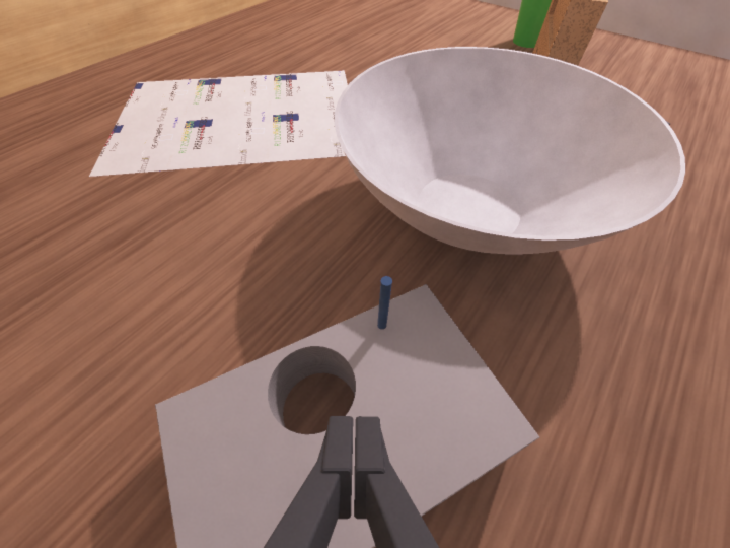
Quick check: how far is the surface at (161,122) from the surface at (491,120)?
15.5 inches

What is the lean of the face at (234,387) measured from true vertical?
90 deg

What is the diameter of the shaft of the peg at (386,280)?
0.2 inches

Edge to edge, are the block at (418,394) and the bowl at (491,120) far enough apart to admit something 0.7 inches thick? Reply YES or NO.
YES

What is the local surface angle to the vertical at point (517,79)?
30 deg

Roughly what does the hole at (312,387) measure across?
1.9 inches

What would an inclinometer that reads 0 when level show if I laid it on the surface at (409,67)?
70 deg

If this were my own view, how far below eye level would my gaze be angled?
54 deg

